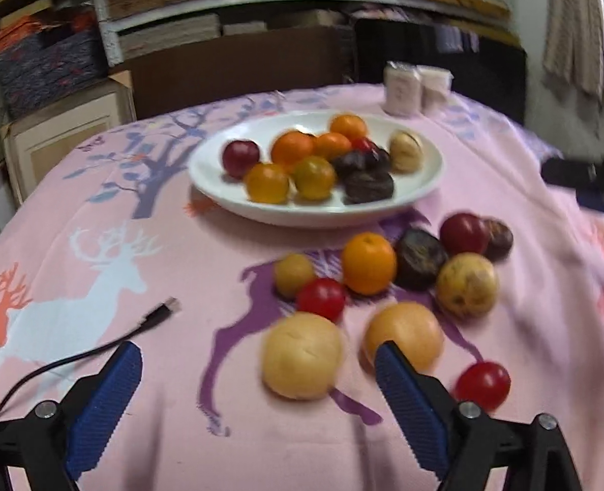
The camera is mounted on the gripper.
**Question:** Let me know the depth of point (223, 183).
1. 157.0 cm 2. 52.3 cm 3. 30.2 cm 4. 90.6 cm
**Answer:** 3

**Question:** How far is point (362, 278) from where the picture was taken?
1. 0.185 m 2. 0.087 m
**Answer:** 1

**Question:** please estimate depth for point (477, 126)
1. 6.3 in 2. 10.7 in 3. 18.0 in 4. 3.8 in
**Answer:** 3

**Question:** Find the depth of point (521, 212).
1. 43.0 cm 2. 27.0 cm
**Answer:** 2

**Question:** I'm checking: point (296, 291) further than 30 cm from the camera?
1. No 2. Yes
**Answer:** 1

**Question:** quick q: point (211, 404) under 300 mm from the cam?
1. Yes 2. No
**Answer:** 1

